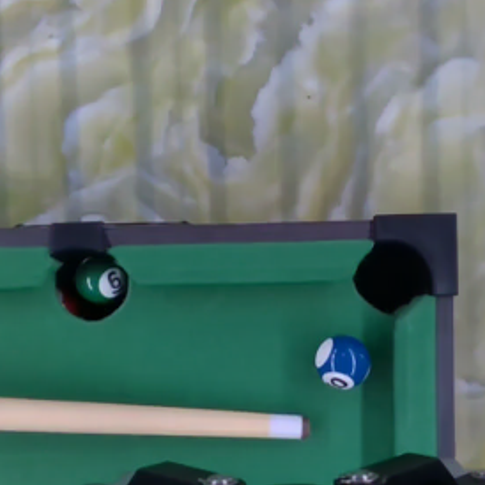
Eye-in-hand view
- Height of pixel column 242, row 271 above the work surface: 18 mm
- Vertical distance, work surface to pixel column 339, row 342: 19 mm
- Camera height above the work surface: 390 mm
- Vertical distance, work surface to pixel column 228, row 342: 0 mm
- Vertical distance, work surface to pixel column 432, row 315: 18 mm
